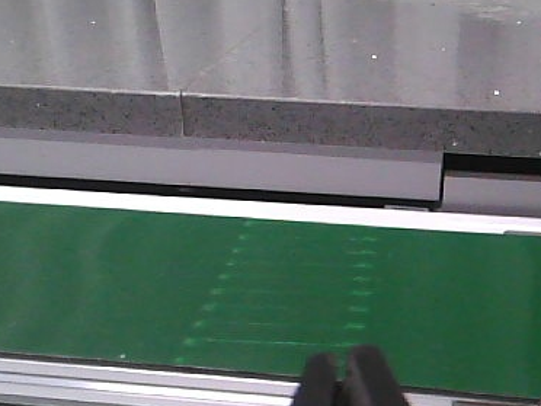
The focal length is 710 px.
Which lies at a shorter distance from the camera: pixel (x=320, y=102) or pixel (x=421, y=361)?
pixel (x=421, y=361)
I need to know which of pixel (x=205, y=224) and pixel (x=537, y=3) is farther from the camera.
pixel (x=537, y=3)
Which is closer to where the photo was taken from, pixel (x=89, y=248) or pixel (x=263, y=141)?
pixel (x=89, y=248)
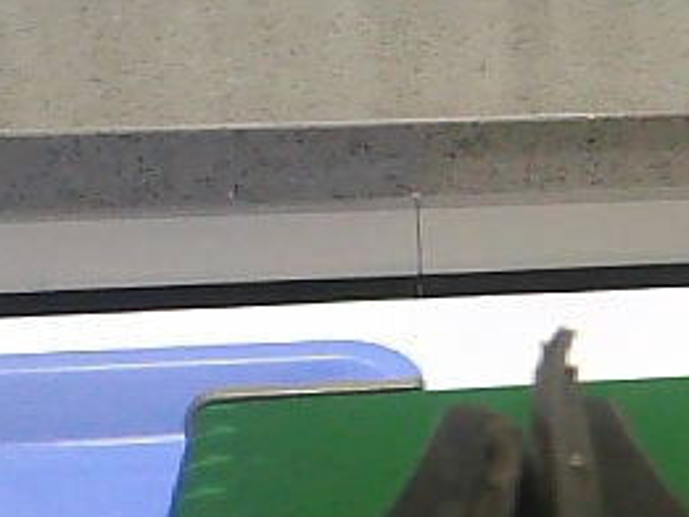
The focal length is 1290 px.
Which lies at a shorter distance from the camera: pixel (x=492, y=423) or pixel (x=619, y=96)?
pixel (x=492, y=423)
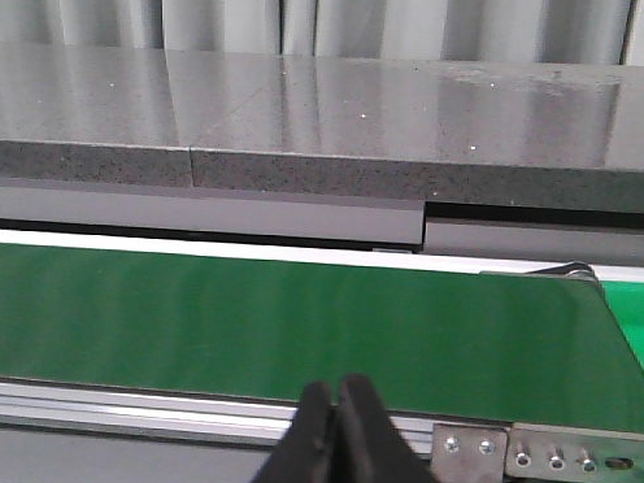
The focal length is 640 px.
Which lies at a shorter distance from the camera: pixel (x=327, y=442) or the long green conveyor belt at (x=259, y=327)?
pixel (x=327, y=442)
